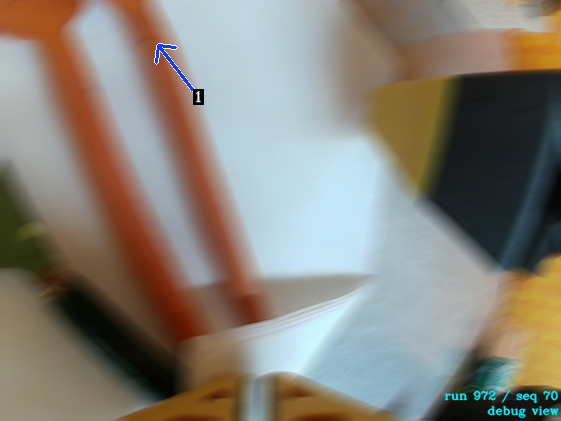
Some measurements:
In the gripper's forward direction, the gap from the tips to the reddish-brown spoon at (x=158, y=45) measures 26 millimeters.
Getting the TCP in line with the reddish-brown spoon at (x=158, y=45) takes 15 millimeters to the left and 79 millimeters up.
